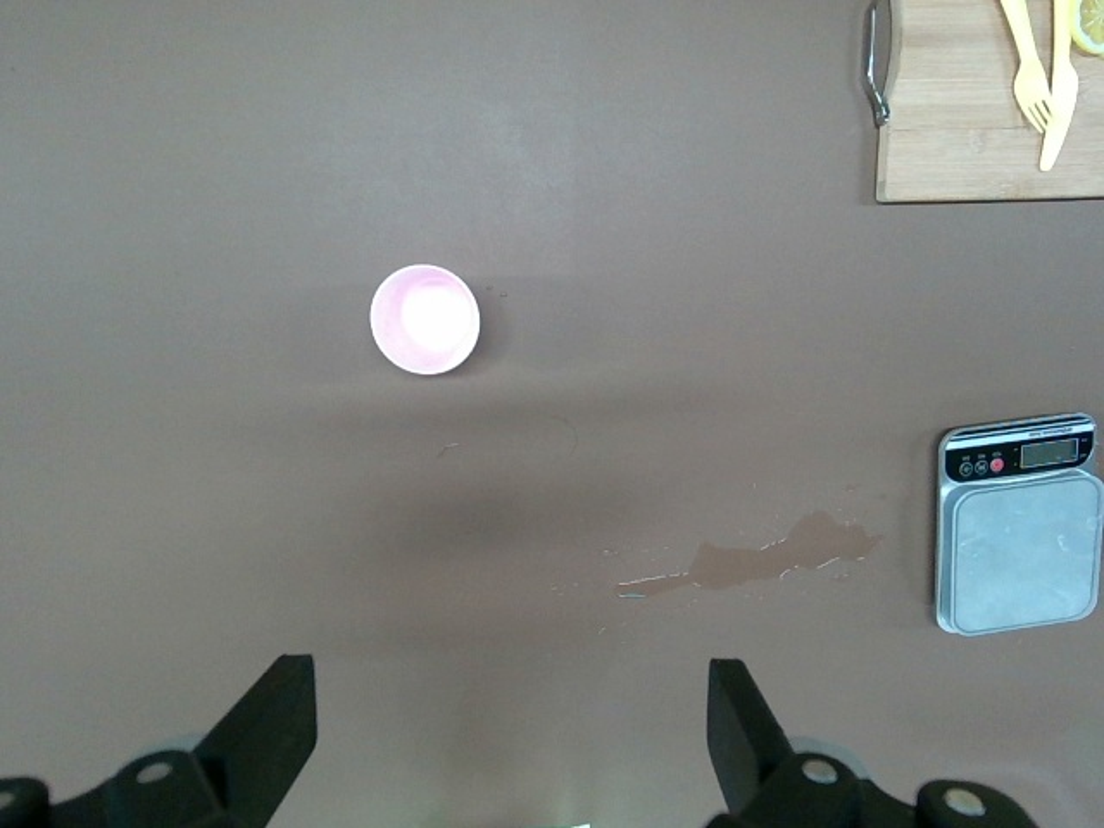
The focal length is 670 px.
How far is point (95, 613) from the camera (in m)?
0.581
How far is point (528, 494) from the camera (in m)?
0.588
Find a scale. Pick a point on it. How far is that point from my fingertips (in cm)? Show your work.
Where the fingertips would meet: at (515, 674), depth ≈ 16.4 cm
Scale: at (1022, 490), depth ≈ 59.2 cm
Forward = object depth - fingertip depth = 59.2 - 16.4 = 42.8 cm
Right of the fingertips ≈ 42.6 cm
Down from the fingertips ≈ 0.0 cm
Straight-line distance = √(forward² + right² + down²) = √(42.8² + 42.6² + 0.0²) = 60.4 cm
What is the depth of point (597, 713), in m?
0.644
